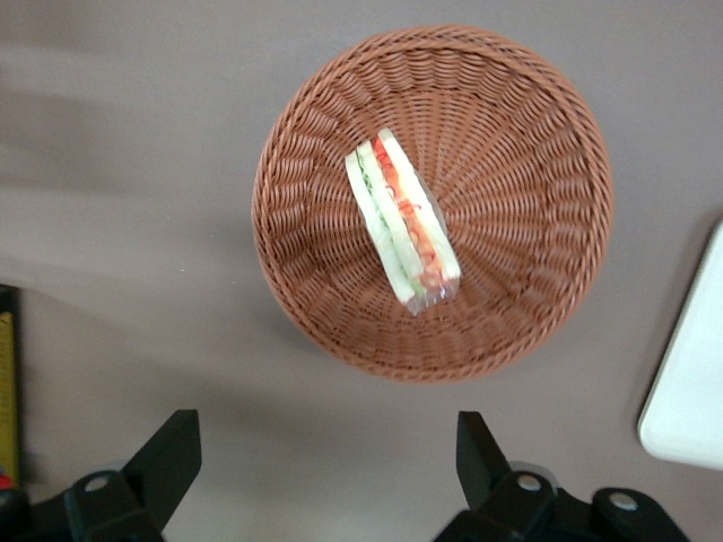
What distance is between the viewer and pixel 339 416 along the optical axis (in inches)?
18.76

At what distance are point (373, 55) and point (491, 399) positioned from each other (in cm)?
34.9

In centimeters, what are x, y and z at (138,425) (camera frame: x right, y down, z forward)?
(-25.6, 16.8, 49.4)

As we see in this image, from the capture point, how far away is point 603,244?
13.90 inches

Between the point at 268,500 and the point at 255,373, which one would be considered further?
the point at 268,500

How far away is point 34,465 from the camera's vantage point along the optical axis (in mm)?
516

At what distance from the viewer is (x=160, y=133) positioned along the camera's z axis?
40.6 cm

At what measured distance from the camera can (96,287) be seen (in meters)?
0.452

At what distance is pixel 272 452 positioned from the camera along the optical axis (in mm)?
493

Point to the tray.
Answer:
[689, 385]

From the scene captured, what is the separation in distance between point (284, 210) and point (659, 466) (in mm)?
479

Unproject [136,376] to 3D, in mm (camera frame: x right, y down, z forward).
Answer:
(-250, 109, 477)

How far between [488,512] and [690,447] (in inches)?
19.85

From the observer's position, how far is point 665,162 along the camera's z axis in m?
0.389

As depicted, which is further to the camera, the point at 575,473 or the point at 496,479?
the point at 575,473

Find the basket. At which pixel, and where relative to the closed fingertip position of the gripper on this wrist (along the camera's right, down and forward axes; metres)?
(531,260), offset (0.167, -0.068, 0.243)

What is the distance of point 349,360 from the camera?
0.398 m

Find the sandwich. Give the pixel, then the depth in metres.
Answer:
[401,220], 0.319 metres

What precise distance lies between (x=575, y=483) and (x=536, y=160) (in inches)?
14.02

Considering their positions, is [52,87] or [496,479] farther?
[52,87]
